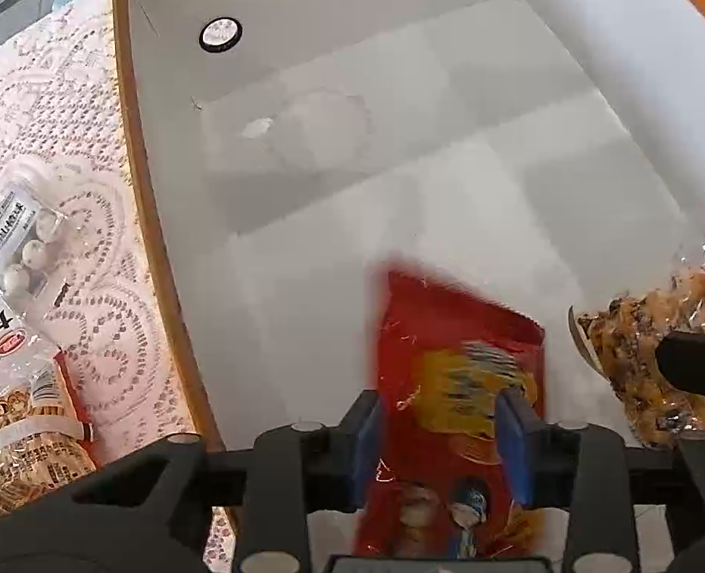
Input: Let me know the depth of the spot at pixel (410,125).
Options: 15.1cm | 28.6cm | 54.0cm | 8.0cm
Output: 28.6cm
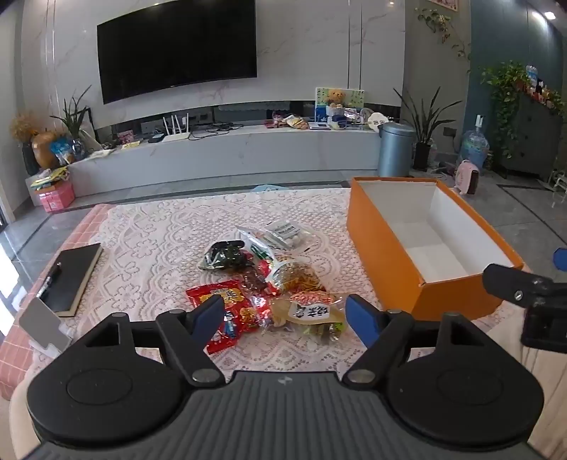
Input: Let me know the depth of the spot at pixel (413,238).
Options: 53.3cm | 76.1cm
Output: 53.3cm
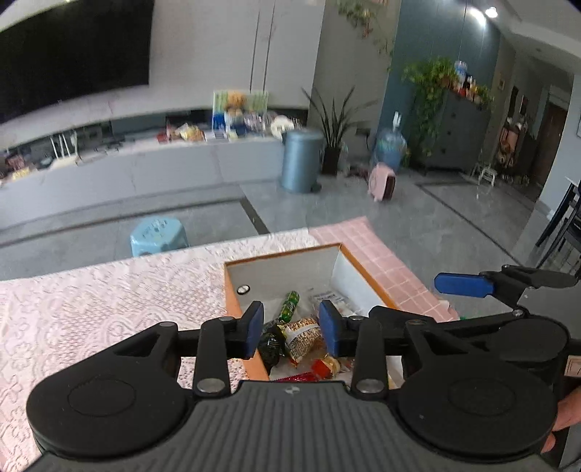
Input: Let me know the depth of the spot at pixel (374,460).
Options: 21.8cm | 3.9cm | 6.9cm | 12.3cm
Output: 3.9cm
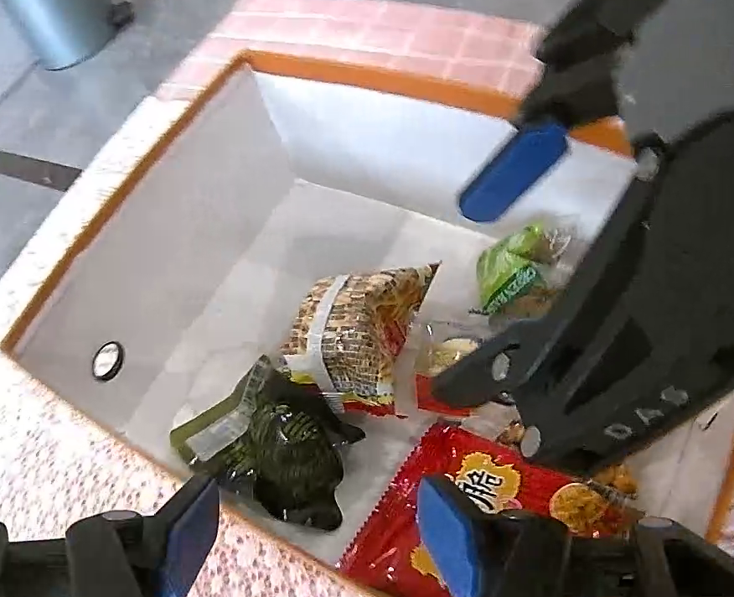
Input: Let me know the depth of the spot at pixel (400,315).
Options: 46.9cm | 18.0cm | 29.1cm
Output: 29.1cm
